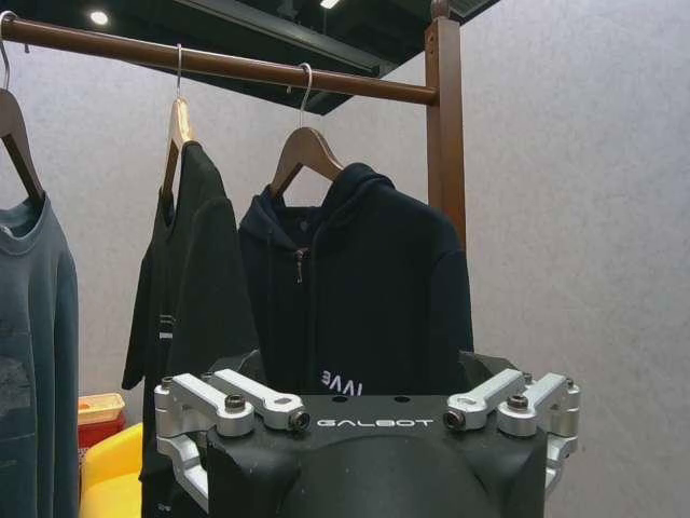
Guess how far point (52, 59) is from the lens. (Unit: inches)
62.5 in
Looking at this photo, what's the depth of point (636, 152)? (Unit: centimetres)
98.8 cm
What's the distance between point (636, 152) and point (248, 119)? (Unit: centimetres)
177.2 cm
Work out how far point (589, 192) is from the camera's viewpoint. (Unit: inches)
42.7 in
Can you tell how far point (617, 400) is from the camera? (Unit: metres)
1.003 m
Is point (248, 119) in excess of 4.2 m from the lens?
no
